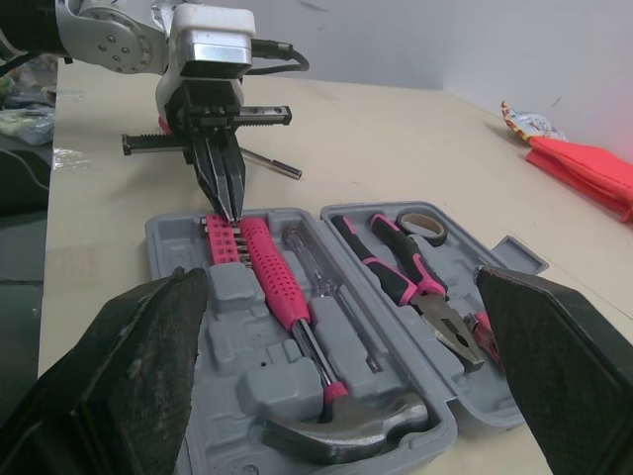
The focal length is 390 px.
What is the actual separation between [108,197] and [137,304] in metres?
0.26

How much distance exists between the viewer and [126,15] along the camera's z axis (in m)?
0.28

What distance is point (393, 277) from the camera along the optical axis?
0.822 ft

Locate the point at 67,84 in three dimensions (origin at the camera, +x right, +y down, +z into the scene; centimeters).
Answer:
(-30.9, -19.3, 47.3)

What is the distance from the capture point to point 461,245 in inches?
12.32

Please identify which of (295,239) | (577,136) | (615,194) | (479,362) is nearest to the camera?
(479,362)

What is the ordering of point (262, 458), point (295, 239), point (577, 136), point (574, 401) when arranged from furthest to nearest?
point (577, 136) → point (295, 239) → point (262, 458) → point (574, 401)

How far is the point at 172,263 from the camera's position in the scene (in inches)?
9.41

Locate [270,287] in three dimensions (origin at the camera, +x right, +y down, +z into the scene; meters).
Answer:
(-0.028, 0.027, 0.227)

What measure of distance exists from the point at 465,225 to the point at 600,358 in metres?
0.33

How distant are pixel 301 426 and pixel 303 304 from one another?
0.244 feet

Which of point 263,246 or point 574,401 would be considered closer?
point 574,401

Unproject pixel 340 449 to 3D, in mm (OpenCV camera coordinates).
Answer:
(9, 83, 154)

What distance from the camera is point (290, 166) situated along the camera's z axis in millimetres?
383

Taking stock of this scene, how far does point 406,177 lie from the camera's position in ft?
1.45

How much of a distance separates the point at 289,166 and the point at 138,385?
337mm

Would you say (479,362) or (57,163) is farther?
(57,163)

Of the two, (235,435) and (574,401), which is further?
(235,435)

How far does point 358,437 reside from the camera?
159 millimetres

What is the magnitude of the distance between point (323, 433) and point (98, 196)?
0.24 m

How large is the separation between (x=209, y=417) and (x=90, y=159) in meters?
0.27

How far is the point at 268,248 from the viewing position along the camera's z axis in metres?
0.25

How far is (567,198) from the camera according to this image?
499mm
